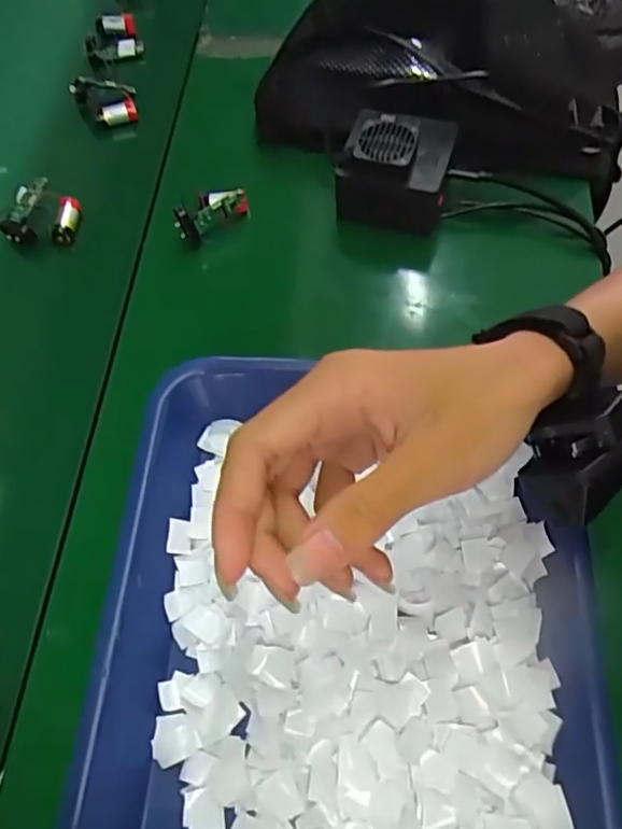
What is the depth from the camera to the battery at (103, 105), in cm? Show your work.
Edges: (68, 91), (135, 101)
Real size across the line of sight ≈ 5.9 cm
Apparent size = √((135 − 68)² + (101 − 91)²) = 68 px
Focal length ≈ 600 px
Distance = focal length × real size ÷ apparent size = 600 × 5.9 ÷ 68 = 52.1 cm
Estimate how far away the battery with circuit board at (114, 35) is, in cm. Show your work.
Edges: (85, 45), (143, 45)
Real size across the line of sight ≈ 5.5 cm
Apparent size = 143 − 85 = 58 px
Distance = focal length × real size ÷ apparent size = 600 × 5.5 ÷ 58 = 56.9 cm
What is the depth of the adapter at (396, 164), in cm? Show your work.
Edges: (404, 114), (381, 228)
Real size across the line of sight ≈ 8.6 cm
Apparent size = √((404 − 381)² + (228 − 114)²) = 116 px
Distance = focal length × real size ÷ apparent size = 600 × 8.6 ÷ 116 = 44.5 cm
